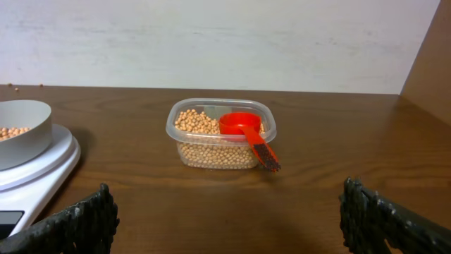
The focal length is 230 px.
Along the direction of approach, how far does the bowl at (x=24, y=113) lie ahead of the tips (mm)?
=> 237mm
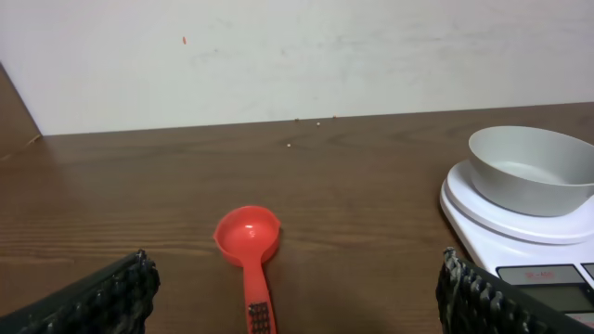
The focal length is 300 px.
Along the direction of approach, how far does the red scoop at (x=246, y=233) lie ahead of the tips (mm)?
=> 188mm
